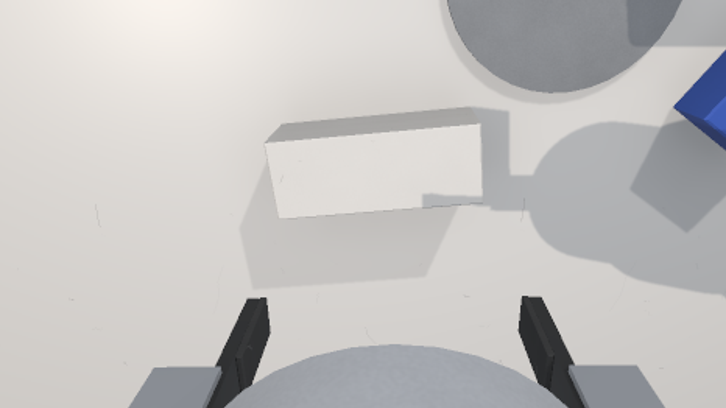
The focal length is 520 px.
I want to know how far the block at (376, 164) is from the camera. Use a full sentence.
In this image, the depth of the block at (376, 164) is roughly 21.1cm.
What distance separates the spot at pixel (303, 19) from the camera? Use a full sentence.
The picture puts the spot at pixel (303, 19) at a depth of 22.7cm.
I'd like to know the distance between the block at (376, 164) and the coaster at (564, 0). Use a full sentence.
A string stretched from the block at (376, 164) to the coaster at (564, 0) would measure 10.4cm.
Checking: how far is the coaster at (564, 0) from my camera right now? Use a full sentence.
The range from the camera to the coaster at (564, 0) is 21.3cm.
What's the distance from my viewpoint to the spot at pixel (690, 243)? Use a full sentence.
Measured from the camera, the spot at pixel (690, 243) is 25.3cm away.
